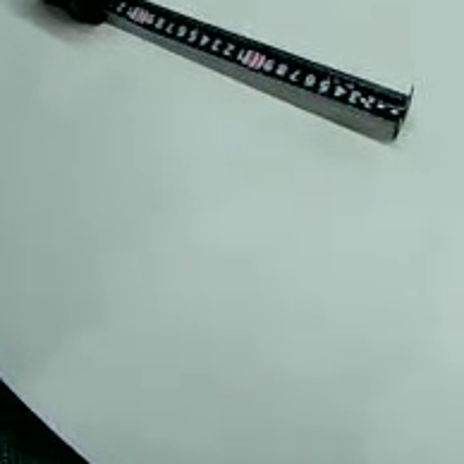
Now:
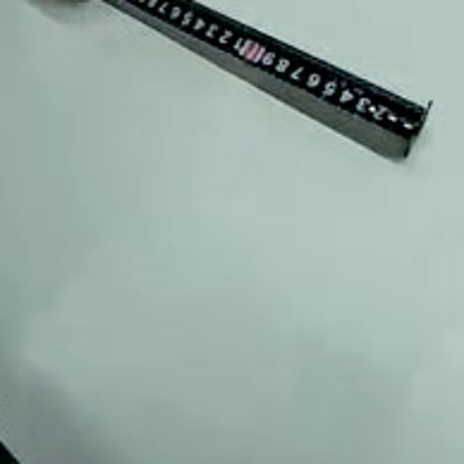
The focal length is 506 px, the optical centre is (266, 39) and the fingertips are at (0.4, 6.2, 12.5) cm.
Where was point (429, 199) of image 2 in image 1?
[417, 173]
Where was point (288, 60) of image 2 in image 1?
[286, 65]
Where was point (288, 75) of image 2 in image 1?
[287, 77]
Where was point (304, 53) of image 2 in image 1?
[300, 58]
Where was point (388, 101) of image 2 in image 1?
[376, 92]
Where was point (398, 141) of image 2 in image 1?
[387, 125]
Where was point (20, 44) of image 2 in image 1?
[33, 66]
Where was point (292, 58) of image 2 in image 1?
[290, 63]
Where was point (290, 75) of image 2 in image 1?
[289, 77]
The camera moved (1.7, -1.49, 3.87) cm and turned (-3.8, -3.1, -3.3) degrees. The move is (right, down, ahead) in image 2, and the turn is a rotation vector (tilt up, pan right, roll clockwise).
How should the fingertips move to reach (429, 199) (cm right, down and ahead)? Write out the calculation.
Match in image 1: (417, 173)
Lens distortion: noticeable, but triangulation still works here
Without the rotation = (417, 173) rotated by (3.8, 3.1, 3.3) degrees = (438, 149)
Parallax in y = 149 - 199 = -50 px
Pixels from centre = 149 - 39 = 110 px
Depth = (focal length * move down - pixels from centre * move ahead) / parallax = (506 * (-1.49) - 110 * 3.87) / (-50) = (-753.94 - 425.7) / (-50) = -1179.64 / (-50) = 23.6 cm
Right of the camera ~ 8.2 cm
Down from the camera ~ 8.1 cm
Offset = (right, down, depth) - fingertips = (8.2, 8.1, 23.6) - (0.4, 6.2, 12.5) = (7.8, 1.9, 11.1) cm
Between the fingers? no
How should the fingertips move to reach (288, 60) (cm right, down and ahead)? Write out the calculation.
Match in image 1: (286, 65)
Lens distortion: small
Without the rotation = (286, 65) rotated by (3.8, 3.1, 3.3) degrees = (313, 33)
Parallax in y = 33 - 60 = -27 px
Pixels from centre = 33 - 39 = -6 px
Depth = (focal length * move down - pixels from centre * move ahead) / parallax = (506 * (-1.49) - (-6) * 3.87) / (-27) = (-753.94 - (-23.22)) / (-27) = -730.72 / (-27) = 27.1 cm
Right of the camera = (x - centre x) * depth / focal length = (288 - 266) * 27.1 / 506 = 1.2 cm
Down from the camera = (y - centre y) * depth / focal length = (60 - 39) * 27.1 / 506 = 1.1 cm
Offset = (right, down, depth) - fingertips = (1.2, 1.1, 27.1) - (0.4, 6.2, 12.5) = (0.8, -5.1, 14.6) cm
Between the fingers? no
